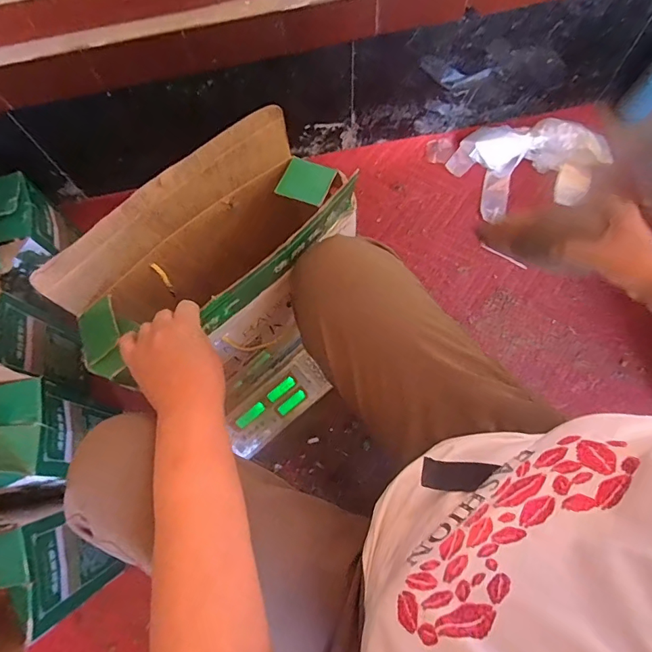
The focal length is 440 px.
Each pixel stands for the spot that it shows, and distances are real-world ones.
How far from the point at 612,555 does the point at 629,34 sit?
1.024m

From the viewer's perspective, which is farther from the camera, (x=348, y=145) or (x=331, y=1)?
(x=348, y=145)

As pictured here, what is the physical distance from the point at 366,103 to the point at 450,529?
2.877ft

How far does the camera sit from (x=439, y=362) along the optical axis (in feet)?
1.510

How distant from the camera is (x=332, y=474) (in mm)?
800

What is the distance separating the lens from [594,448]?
298mm

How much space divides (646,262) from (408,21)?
534 millimetres

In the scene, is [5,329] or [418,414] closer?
[418,414]

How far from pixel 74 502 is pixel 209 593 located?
16.9 cm

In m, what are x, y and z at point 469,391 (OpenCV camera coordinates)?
(0.146, 0.067, 0.452)

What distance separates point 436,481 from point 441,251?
66.1 centimetres

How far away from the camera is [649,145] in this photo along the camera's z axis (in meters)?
1.002

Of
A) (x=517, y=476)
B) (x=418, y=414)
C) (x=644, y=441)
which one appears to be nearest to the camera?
(x=644, y=441)

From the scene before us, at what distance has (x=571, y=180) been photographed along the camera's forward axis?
37.55 inches

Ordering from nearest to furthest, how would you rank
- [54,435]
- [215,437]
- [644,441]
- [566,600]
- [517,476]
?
[566,600] < [644,441] < [517,476] < [215,437] < [54,435]

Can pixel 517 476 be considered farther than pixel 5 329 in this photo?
No

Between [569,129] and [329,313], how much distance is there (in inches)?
30.14

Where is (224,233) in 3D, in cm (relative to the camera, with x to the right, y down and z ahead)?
(-15.1, -13.8, 65.9)

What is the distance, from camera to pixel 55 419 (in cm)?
64.0

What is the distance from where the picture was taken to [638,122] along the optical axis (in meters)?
0.990

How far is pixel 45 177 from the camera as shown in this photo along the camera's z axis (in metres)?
0.873

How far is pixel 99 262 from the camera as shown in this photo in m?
0.516

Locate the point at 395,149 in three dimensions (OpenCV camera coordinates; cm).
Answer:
(15.7, -40.1, 100.8)
